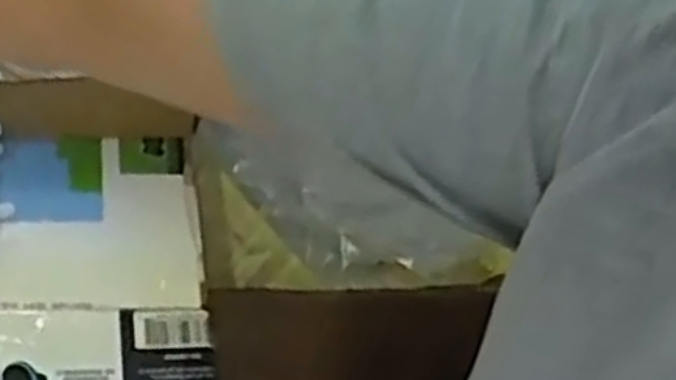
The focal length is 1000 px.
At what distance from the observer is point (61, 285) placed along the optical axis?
0.46 m

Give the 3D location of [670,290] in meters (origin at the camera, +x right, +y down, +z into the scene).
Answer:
(0.080, 0.025, 0.259)

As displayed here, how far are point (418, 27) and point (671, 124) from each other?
69mm

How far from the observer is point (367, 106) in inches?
11.61

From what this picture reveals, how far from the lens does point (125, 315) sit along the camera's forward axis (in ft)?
1.50

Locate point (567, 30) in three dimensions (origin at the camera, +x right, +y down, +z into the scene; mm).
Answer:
(55, -39, 259)

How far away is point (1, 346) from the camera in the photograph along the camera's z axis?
436 millimetres

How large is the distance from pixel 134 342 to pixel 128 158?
0.350 feet

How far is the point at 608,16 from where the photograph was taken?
25.2 cm

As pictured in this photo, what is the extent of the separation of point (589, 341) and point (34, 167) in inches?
12.33

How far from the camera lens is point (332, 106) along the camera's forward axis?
0.30m

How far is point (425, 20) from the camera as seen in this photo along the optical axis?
27.7 cm

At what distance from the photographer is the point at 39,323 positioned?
1.469ft

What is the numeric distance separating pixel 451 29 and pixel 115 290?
25.1cm

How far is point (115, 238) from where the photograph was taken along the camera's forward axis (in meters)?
0.48

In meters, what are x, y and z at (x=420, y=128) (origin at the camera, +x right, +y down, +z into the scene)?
(0.023, -0.018, 0.295)

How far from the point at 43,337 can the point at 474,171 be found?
23.6 cm

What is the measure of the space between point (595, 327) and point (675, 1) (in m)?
0.09
